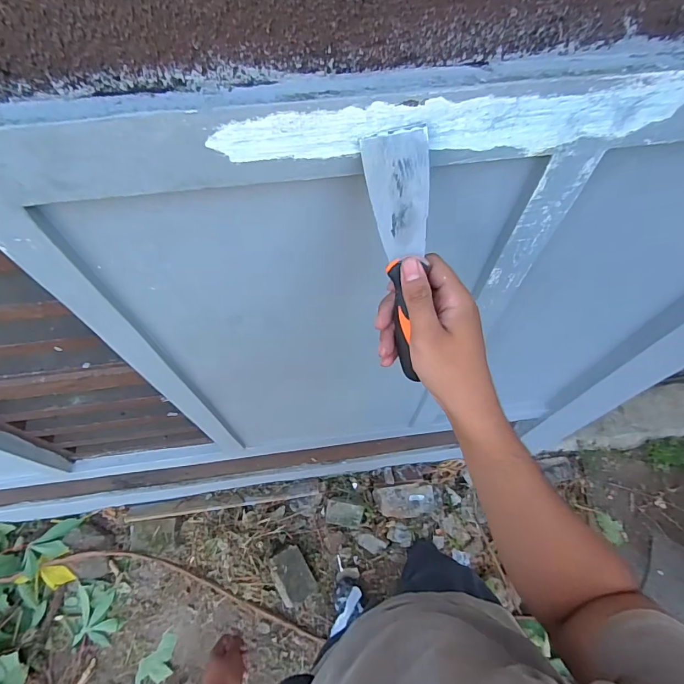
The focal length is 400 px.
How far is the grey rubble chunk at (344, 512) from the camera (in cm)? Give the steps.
Edges: (325, 510), (363, 518)
Physical size ≈ 13.6 cm
Apparent size = sqrt((363 - 325)^2 + (518 - 510)^2) = 39 px
Depth = focal length * physical size / apparent size = 400 * 13.6 / 39 = 139.5 cm
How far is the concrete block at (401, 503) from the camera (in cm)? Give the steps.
Edges: (376, 505), (434, 496)
Physical size ≈ 20.7 cm
Apparent size = sqrt((434 - 376)^2 + (505 - 496)^2) = 59 px
Depth = focal length * physical size / apparent size = 400 * 20.7 / 59 = 140.3 cm
